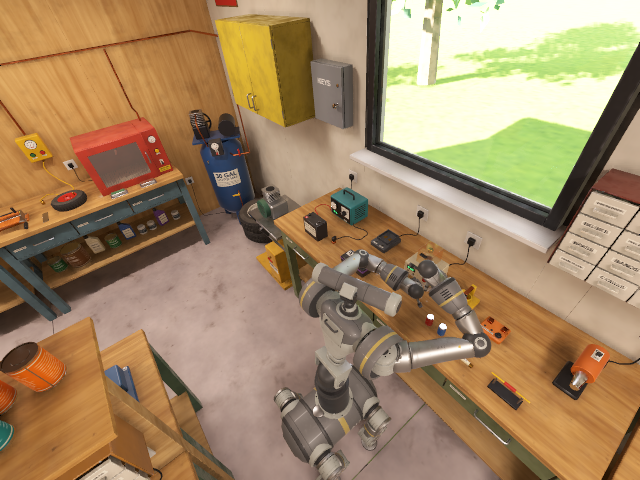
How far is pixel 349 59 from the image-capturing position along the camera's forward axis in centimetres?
178.3

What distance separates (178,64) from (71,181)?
4.993ft

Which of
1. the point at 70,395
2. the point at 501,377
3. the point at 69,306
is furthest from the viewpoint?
the point at 69,306

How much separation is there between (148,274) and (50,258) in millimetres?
827

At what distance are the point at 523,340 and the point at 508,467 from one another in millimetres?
699

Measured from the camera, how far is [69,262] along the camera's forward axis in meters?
2.867

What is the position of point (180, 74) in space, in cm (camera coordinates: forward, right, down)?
(301.5, -138.3, -164.0)

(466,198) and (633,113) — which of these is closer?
(633,113)

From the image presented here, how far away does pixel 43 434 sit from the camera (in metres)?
0.681

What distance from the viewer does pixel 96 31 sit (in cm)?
250.5

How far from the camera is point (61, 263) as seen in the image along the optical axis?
2.857 m

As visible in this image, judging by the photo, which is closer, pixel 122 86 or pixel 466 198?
pixel 466 198

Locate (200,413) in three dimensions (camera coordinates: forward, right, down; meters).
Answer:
(2.126, -0.835, 1.213)

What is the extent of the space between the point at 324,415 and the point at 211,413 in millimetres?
1040

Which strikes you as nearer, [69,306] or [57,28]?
[57,28]

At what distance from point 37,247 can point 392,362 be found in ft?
9.669

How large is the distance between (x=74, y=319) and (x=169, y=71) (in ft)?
8.250

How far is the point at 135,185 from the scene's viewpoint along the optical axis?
2786mm

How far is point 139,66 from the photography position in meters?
2.788

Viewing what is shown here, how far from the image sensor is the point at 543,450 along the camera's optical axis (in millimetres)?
1089

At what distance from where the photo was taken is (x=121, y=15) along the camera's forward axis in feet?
8.363

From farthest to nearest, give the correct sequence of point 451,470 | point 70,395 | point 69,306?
point 69,306 → point 451,470 → point 70,395

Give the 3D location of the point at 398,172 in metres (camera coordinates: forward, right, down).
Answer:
(1.758, 0.454, -0.390)
